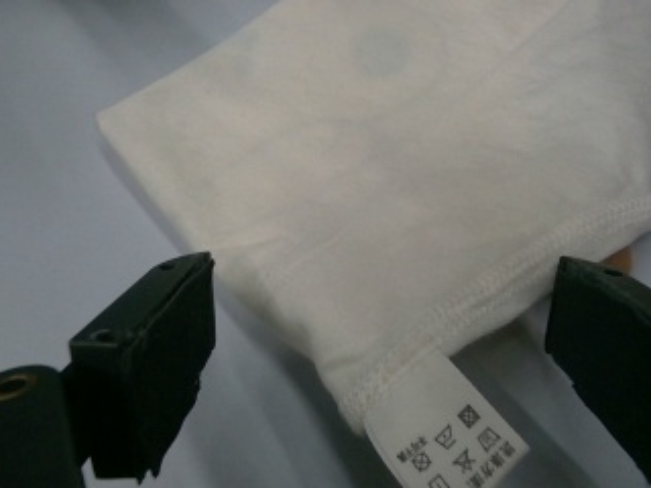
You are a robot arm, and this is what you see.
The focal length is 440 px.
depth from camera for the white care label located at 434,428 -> 2.8 inches
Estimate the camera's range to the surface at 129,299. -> 2.9 inches
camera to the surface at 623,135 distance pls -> 4.3 inches
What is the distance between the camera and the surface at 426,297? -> 3.1 inches
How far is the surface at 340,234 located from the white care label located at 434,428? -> 1.6 inches
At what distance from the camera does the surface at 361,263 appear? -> 3.4 inches
